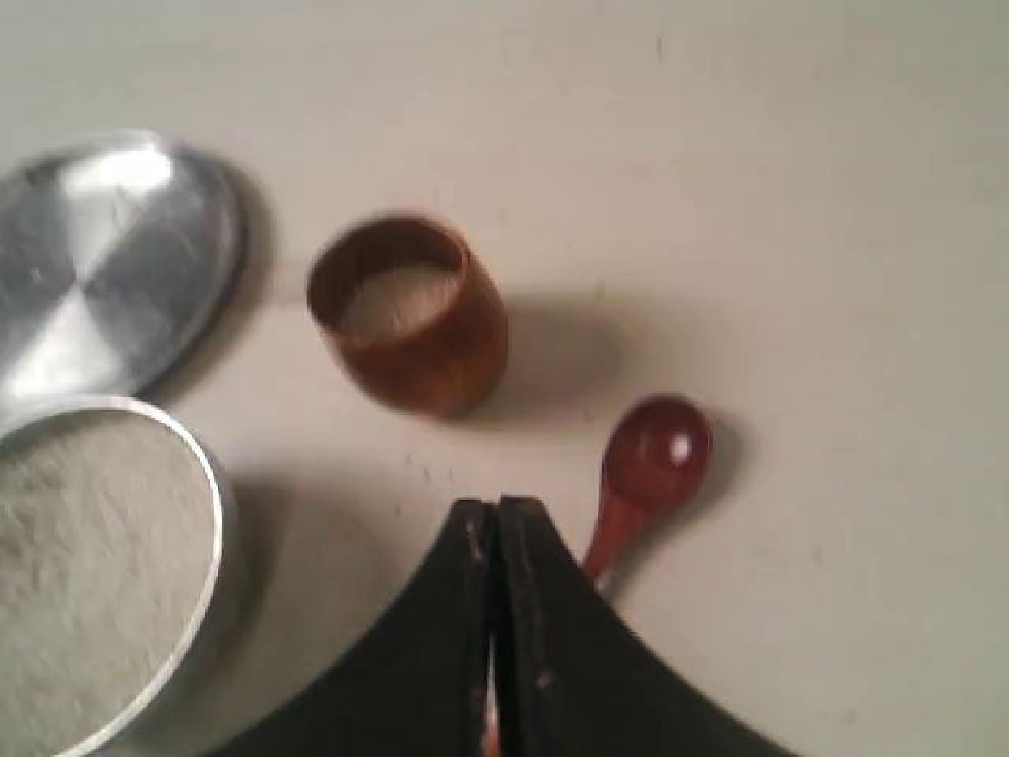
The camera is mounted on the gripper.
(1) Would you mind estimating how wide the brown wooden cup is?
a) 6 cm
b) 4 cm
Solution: a)
